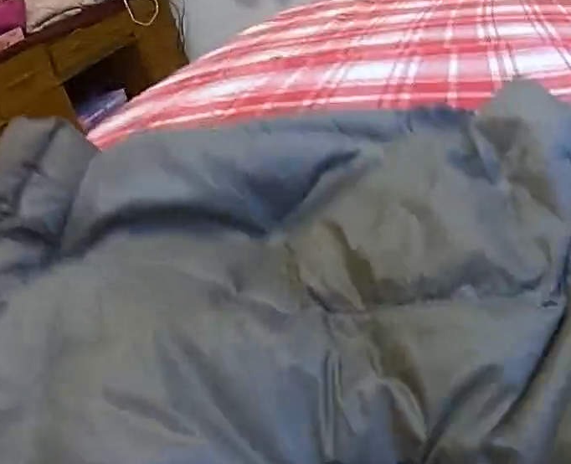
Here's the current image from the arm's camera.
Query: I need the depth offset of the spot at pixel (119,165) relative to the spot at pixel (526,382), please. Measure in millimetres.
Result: 99
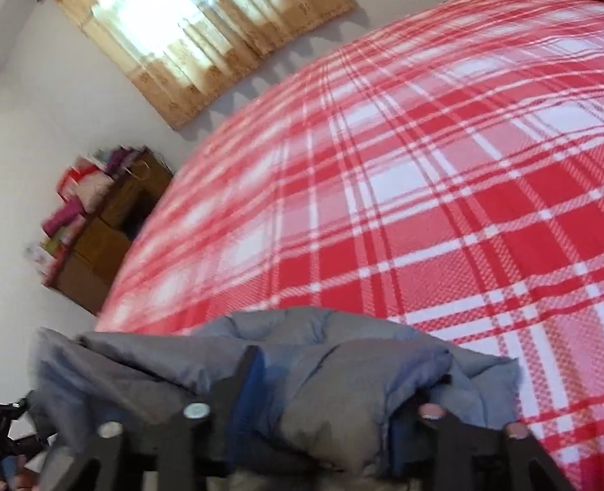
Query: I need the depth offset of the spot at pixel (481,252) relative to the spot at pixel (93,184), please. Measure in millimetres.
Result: -1491
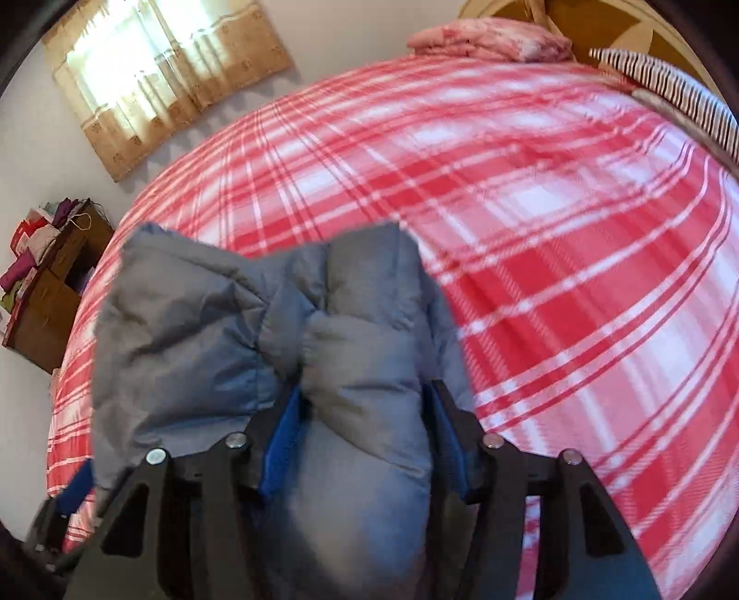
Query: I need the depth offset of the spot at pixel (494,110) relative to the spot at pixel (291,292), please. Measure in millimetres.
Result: 195
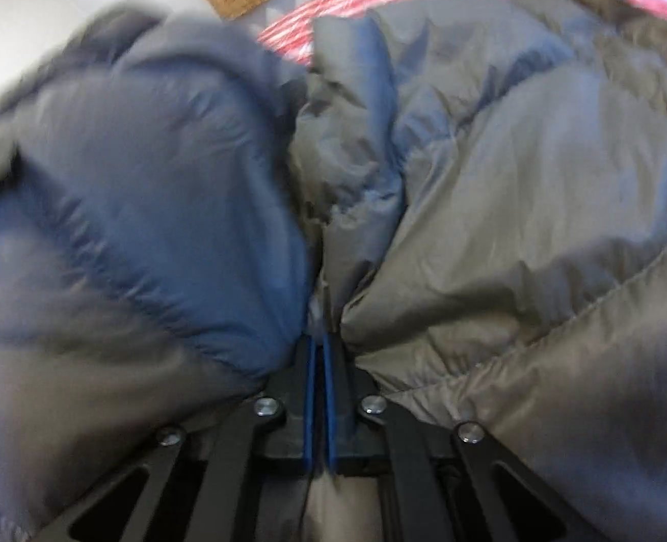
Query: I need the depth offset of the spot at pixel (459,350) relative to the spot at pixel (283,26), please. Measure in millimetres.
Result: -601
